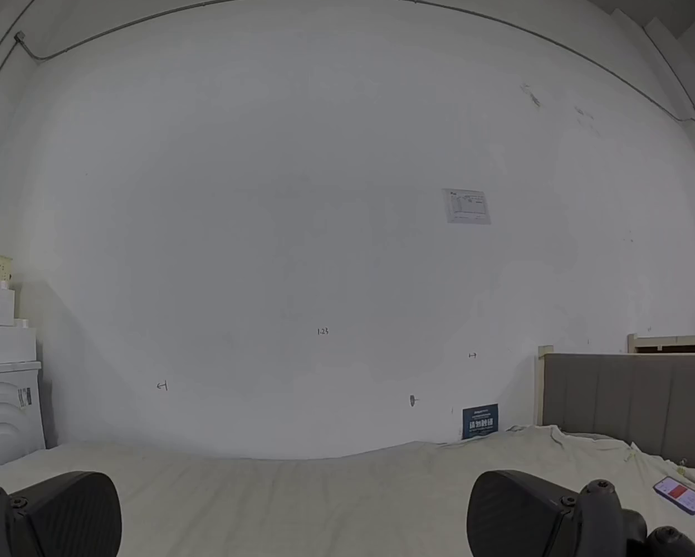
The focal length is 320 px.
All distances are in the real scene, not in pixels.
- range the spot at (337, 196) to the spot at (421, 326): 0.61 meters
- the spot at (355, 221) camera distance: 1.26 meters
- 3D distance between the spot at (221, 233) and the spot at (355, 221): 0.53 meters
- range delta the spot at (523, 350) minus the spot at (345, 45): -0.22 meters
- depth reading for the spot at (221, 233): 1.18 meters
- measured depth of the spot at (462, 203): 1.34 meters
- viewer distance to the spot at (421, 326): 1.21 meters
